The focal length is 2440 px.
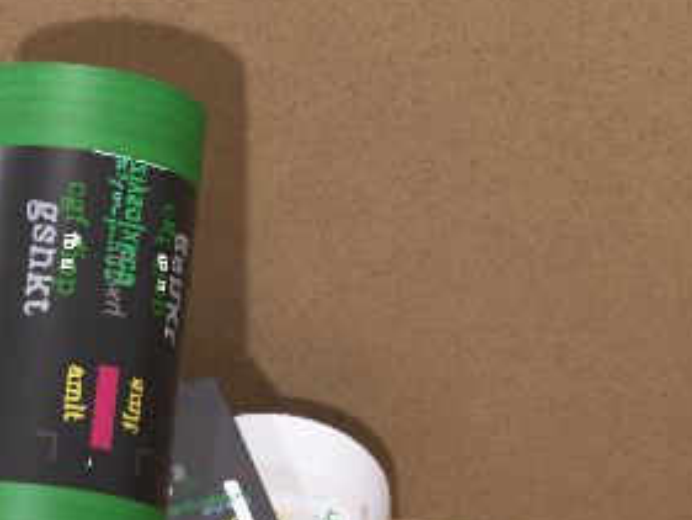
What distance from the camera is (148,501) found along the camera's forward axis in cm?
41.2

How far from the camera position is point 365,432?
1.927 feet

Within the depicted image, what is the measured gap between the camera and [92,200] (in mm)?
412

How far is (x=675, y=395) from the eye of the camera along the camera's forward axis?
57.5cm

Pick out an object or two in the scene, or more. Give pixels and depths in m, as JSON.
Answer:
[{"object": "bottle", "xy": [45, 390], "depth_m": 0.403}]

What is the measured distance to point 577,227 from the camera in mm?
540

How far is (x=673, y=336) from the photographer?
1.842 feet

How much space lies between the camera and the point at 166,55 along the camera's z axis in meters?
0.512

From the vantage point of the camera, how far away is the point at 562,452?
58.9cm
